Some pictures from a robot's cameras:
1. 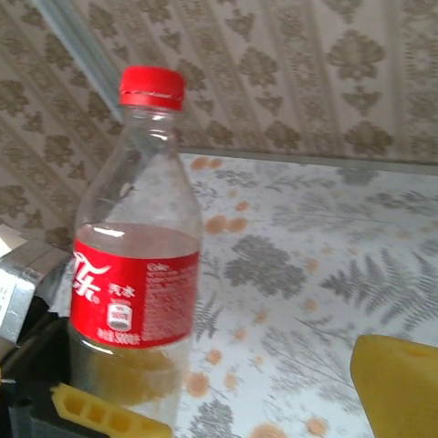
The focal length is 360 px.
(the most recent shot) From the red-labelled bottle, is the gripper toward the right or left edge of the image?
right
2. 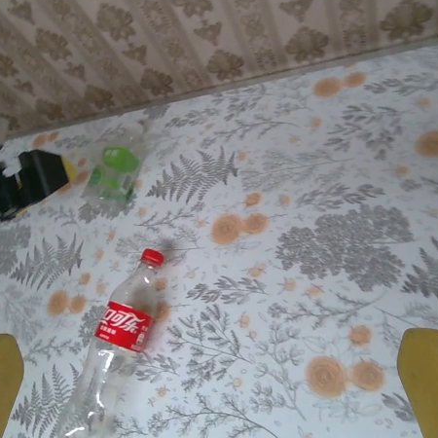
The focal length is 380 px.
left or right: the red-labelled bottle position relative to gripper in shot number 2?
left
